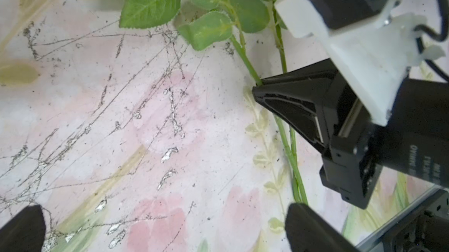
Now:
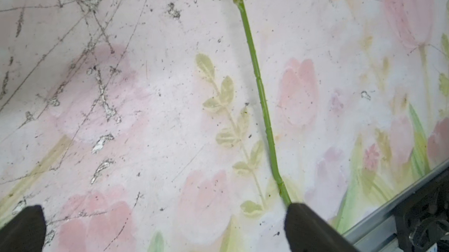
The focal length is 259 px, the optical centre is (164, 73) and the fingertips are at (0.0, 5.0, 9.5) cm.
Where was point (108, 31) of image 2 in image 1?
[182, 60]
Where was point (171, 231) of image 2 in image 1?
[214, 240]
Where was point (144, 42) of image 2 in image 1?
[207, 72]
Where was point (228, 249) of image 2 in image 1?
out of view
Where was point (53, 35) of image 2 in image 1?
[142, 59]
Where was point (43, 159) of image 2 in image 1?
[124, 164]
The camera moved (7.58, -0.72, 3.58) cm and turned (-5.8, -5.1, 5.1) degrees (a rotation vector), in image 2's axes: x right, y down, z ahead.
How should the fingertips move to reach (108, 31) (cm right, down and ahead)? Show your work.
Match in image 1: (182, 60)
Lens distortion: small
Without the rotation = (182, 60) rotated by (5.8, 5.1, -5.1) degrees = (203, 31)
Shift in x = 203 − 108 = 95 px
Pixels from centre = 203 − 164 = 39 px
Depth = (focal length × move right − pixels from centre × move ahead) / shift = (259 × 7.58 − 39 × 3.58) / 95 = (1963.22 − 139.62) / 95 = 1823.6 / 95 = 19.2 cm
Right of the camera ≈ -4.2 cm
Down from the camera ≈ -2.9 cm
Offset = (right, down, depth) − fingertips = (-4.2, -2.9, 19.2) − (0.0, 5.0, 9.5) = (-4.2, -7.9, 9.7) cm
Between the fingers? no
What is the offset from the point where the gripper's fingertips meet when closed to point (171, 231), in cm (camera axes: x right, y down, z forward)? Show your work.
Match in image 1: (214, 240)
Lens distortion: small
Without the rotation = (214, 240) rotated by (5.8, 5.1, -5.1) degrees = (248, 203)
Shift in x = 248 − 171 = 77 px
Pixels from centre = 248 − 164 = 84 px
Depth = (focal length × move right − pixels from centre × move ahead) / shift = (259 × 7.58 − 84 × 3.58) / 77 = (1963.22 − 300.72) / 77 = 1662.5 / 77 = 21.6 cm
Right of the camera ≈ 0.6 cm
Down from the camera ≈ 12.4 cm
Offset = (right, down, depth) − fingertips = (0.6, 12.4, 21.6) − (0.0, 5.0, 9.5) = (0.6, 7.4, 12.1) cm
Between the fingers? no
